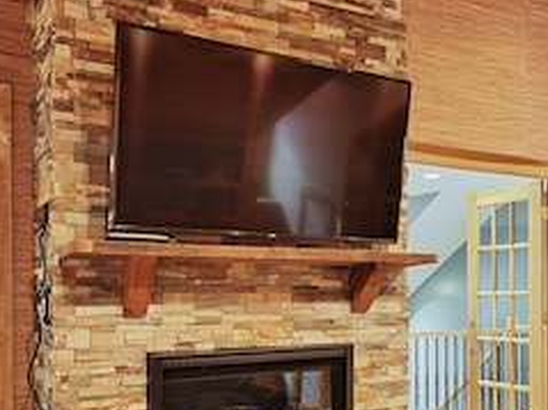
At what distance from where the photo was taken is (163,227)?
2.75 metres

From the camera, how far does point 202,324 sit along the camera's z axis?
9.54ft

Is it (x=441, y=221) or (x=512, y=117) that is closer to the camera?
(x=512, y=117)

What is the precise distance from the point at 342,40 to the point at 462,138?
4.02 ft

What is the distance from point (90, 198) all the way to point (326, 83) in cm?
104

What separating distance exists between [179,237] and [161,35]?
722mm

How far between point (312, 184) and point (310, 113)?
0.29 meters

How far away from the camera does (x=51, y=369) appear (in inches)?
107

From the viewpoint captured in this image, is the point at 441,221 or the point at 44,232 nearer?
the point at 44,232

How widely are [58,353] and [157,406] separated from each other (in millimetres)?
401

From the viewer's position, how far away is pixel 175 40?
2.80 meters

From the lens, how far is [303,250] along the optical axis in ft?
9.44

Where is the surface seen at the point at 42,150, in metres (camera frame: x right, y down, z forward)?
(-0.86, -0.19, 2.97)

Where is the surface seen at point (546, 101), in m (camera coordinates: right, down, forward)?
(1.77, -0.67, 4.57)

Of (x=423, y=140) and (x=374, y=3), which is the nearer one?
(x=374, y=3)

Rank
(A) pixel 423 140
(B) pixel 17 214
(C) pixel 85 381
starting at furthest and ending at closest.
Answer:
(A) pixel 423 140
(B) pixel 17 214
(C) pixel 85 381

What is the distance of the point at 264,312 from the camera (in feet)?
9.97

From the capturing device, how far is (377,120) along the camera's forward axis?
317cm

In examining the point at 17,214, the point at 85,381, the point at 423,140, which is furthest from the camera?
the point at 423,140

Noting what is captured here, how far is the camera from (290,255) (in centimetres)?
283

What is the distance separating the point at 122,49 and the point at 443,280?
650 cm

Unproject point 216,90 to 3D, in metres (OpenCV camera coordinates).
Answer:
(-0.20, -0.42, 2.86)

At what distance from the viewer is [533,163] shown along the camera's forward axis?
176 inches
